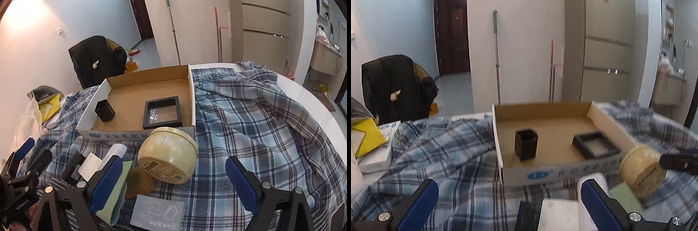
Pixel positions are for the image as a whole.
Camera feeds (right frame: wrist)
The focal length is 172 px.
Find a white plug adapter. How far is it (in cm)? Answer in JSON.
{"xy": [558, 219], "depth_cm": 16.5}
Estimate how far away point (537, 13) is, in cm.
135.5
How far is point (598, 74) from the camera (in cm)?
122.3
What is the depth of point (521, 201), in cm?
17.6
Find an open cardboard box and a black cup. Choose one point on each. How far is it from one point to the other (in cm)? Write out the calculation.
Open cardboard box: at (555, 170), depth: about 21.7 cm
Black cup: at (525, 144), depth: about 25.4 cm
Difference in the image plane: about 4.9 cm
Depth difference = 25.4 - 21.7 = 3.7 cm
Total distance = sqrt(difference in the image plane^2 + depth difference^2) = sqrt(4.9^2 + 3.7^2) = 6.1 cm
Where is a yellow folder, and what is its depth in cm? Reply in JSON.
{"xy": [365, 134], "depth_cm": 28.9}
